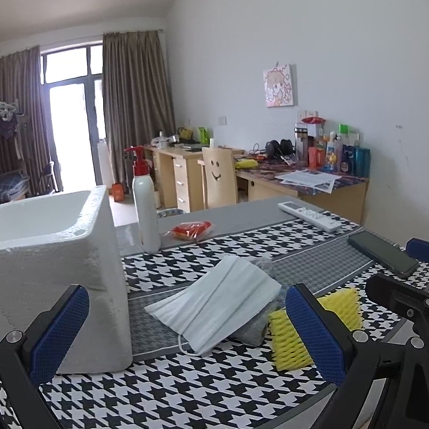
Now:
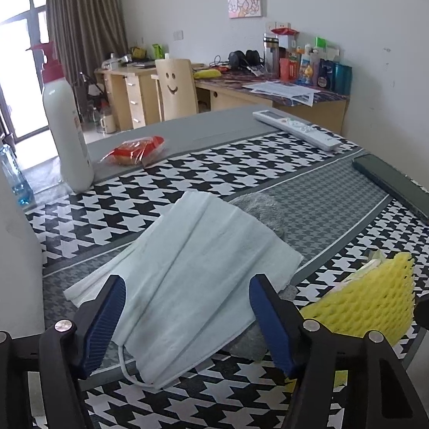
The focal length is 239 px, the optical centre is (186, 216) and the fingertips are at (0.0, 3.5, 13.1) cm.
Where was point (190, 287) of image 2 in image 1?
[224, 299]
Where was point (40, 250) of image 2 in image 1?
[125, 285]
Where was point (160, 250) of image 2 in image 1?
[210, 284]
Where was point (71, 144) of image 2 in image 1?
[151, 222]
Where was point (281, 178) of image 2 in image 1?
[289, 253]
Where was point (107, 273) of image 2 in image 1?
[173, 300]
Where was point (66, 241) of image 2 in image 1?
[143, 281]
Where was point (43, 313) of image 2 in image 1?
[128, 319]
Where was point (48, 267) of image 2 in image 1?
[131, 294]
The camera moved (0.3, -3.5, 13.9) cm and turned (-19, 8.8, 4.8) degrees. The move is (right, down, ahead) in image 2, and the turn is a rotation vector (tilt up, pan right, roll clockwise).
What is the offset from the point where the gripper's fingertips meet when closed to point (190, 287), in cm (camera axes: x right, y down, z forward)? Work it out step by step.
In image 1: (224, 299)
Lens distortion: too large to triangulate
Estimated depth ≈ 12.4 cm
Right of the camera = (x - centre x) * depth / focal length = (190 - 186) * 12.4 / 239 = 0.2 cm
Down from the camera = (y - centre y) * depth / focal length = (287 - 216) * 12.4 / 239 = 3.7 cm
Offset = (right, down, depth) - fingertips = (0.2, 3.7, 12.4) - (0.0, 3.5, 13.1) = (0.2, 0.2, -0.7) cm
Between the fingers? yes
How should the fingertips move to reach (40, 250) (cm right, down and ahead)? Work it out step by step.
In image 1: (125, 285)
Lens distortion: too large to triangulate
Estimated depth ≈ 19.8 cm
Right of the camera ≈ -14.1 cm
Down from the camera ≈ 3.3 cm
Offset = (right, down, depth) - fingertips = (-14.1, 3.3, 19.8) - (0.0, 3.5, 13.1) = (-14.1, -0.2, 6.7) cm
Between the fingers? no
